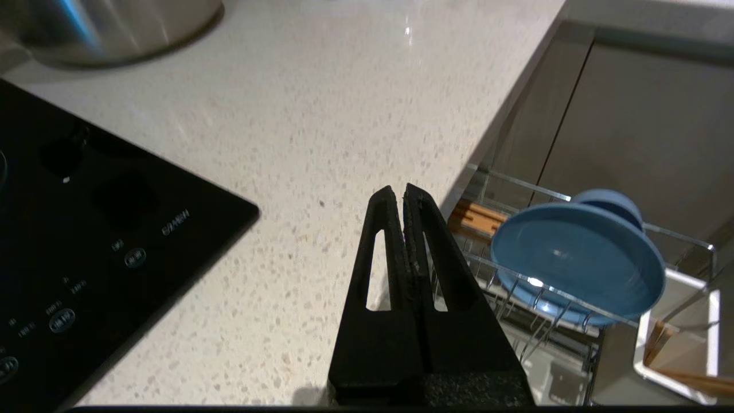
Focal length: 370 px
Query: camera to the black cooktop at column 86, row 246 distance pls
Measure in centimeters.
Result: ~23.2 cm
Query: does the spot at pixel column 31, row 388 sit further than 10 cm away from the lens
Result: yes
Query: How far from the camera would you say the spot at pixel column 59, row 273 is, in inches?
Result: ~8.7 in
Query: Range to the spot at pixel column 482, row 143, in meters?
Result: ~0.278 m
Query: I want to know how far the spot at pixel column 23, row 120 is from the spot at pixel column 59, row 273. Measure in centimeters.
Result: ~21.1 cm
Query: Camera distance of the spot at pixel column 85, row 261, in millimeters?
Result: ~224 mm
